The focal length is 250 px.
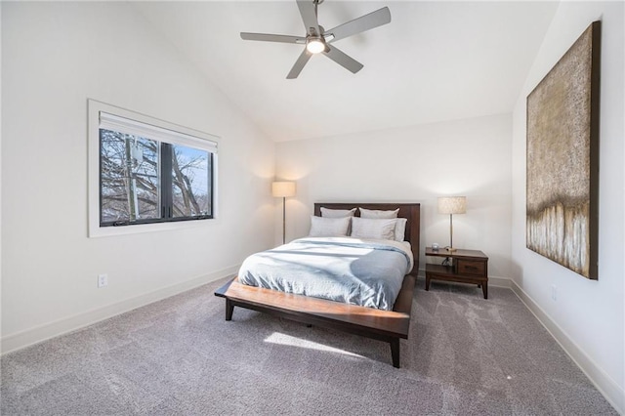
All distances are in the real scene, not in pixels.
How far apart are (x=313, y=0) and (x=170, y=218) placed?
2.81 metres

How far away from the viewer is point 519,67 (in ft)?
9.00

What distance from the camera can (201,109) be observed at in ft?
11.2

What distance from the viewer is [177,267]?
316 cm

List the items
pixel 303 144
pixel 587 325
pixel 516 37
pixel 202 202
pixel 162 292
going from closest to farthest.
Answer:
pixel 587 325, pixel 516 37, pixel 162 292, pixel 202 202, pixel 303 144

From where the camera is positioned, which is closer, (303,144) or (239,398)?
(239,398)

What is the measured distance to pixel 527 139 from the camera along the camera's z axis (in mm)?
2699

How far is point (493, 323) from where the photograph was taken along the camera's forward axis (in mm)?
2355

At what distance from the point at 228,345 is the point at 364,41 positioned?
313 cm

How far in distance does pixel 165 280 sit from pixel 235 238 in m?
1.21

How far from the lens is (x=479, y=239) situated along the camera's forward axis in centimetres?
351

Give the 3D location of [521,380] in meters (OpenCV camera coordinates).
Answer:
(1.33, 1.09, 1.61)

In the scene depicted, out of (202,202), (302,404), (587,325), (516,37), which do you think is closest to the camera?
(302,404)

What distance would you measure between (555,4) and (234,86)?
348cm

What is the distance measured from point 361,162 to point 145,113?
306cm

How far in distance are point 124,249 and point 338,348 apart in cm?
235

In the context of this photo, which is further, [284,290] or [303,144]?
[303,144]

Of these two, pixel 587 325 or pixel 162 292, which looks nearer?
pixel 587 325

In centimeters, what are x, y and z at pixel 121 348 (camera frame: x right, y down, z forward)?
(-150, 110, 199)

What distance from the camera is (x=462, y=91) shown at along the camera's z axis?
3.14 meters

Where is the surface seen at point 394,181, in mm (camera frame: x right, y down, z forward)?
(1292, -426, 4020)

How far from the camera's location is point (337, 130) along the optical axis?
4.31m

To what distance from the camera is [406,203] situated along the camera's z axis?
384cm
